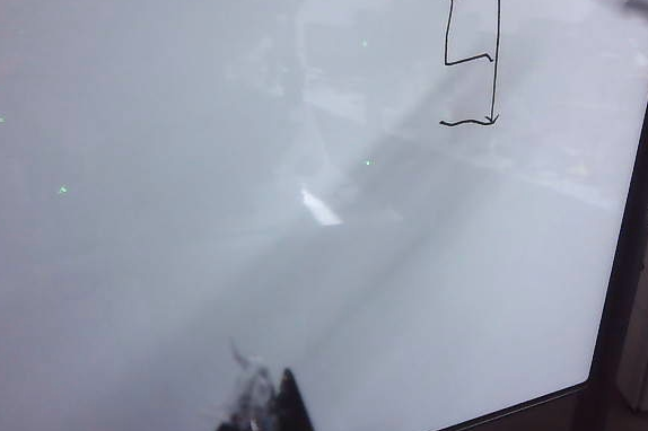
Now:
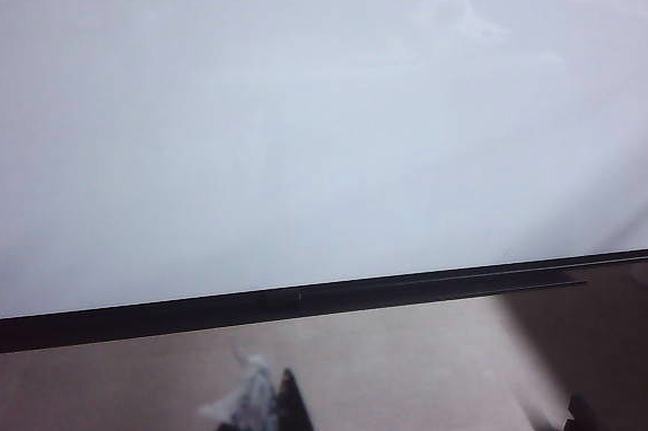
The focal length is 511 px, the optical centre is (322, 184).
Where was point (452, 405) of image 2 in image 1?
out of view
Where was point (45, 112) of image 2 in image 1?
out of view
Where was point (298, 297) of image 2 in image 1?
out of view
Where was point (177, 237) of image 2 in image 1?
out of view
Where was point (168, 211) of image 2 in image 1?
out of view
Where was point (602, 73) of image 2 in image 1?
[402, 305]
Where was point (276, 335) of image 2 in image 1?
out of view
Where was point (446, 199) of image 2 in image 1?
hidden
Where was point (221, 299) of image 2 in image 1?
out of view
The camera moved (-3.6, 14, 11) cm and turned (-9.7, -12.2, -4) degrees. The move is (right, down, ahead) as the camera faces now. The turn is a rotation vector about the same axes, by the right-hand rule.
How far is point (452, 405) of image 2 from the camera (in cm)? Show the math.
Match in image 1: out of view, so can't triangulate
Depth ≈ 120.5 cm
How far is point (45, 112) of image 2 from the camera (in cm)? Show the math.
Match in image 1: out of view, so can't triangulate
Depth ≈ 36.3 cm
